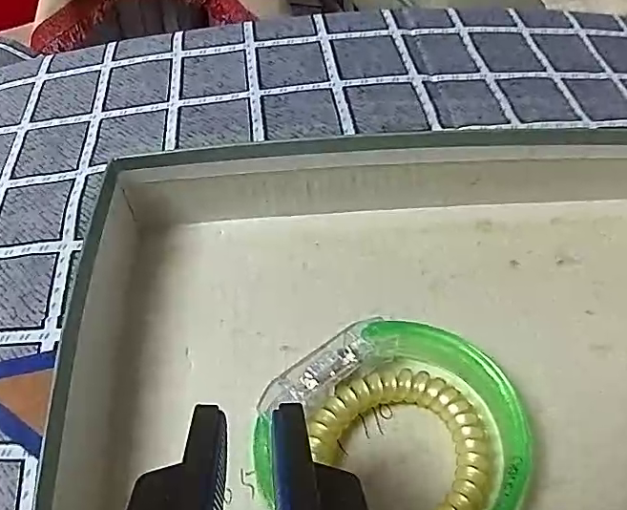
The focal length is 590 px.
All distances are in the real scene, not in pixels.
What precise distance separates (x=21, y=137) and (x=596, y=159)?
0.260 metres

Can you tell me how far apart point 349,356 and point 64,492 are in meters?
0.083

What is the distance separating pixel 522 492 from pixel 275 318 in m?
0.094

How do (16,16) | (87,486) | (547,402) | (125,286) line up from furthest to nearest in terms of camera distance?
(16,16)
(125,286)
(547,402)
(87,486)

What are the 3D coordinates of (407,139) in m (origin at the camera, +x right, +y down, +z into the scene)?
(0.033, -0.040, 0.203)

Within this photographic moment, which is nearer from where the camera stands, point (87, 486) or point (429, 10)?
point (87, 486)

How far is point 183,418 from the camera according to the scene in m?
0.166

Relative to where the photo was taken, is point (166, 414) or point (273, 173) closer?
point (166, 414)

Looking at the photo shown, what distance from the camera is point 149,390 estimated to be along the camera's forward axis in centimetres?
17.2

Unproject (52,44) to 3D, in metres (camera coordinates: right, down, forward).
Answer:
(-0.345, -0.289, 0.704)

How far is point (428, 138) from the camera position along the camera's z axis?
0.668 ft

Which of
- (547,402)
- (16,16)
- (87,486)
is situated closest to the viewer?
(87,486)

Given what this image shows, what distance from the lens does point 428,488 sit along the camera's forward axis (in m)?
0.151

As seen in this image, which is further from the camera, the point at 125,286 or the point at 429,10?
the point at 429,10

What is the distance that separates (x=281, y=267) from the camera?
0.202 m

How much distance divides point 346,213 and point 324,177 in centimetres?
1.8

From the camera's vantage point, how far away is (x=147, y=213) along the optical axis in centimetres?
20.6

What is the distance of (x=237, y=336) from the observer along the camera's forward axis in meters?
0.185

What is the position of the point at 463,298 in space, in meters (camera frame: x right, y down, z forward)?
(0.050, 0.014, 0.192)

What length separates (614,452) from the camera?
0.508 feet

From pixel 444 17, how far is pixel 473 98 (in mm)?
77

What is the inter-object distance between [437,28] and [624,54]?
11.7cm

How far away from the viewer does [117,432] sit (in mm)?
160
